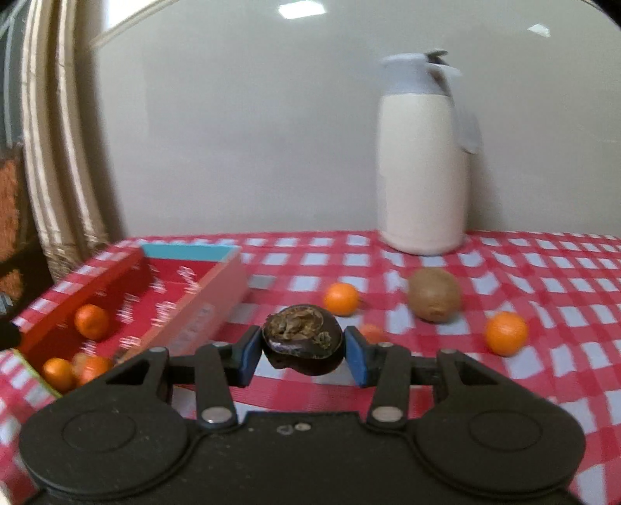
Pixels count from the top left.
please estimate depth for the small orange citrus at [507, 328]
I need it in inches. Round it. Around 7 inches
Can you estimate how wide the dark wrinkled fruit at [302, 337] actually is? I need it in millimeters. Around 35 millimeters
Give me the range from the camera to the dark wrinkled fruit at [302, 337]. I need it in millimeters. Around 118 millimeters
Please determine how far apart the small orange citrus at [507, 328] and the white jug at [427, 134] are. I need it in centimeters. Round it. Around 23 centimeters
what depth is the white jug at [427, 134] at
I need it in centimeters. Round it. Around 28 centimeters
